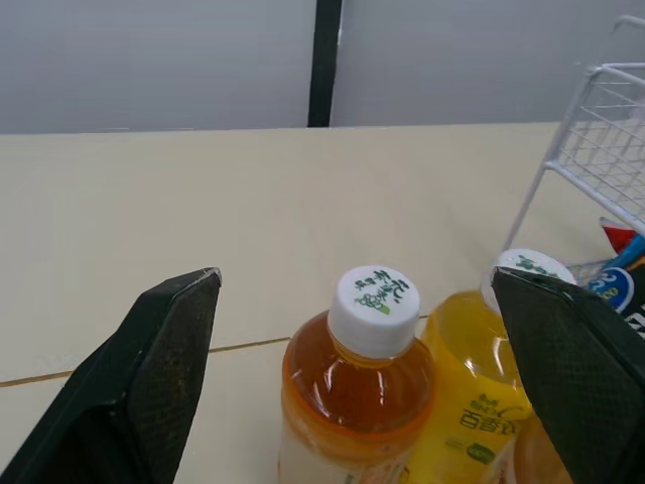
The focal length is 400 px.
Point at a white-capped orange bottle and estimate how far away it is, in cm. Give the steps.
Pixel: (357, 368)
Edge pixels: (284, 372), (432, 380)
Apparent size = sqrt((432 - 284)^2 + (380 - 372)^2) = 148 px
Real size ≈ 5.6 cm
Depth = focal length * real size / apparent size = 400 * 5.6 / 148 = 15.1 cm
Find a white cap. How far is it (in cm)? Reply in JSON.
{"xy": [373, 318], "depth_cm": 12.4}
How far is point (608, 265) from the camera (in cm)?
26.9
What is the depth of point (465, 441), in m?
0.17
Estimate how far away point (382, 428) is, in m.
0.14
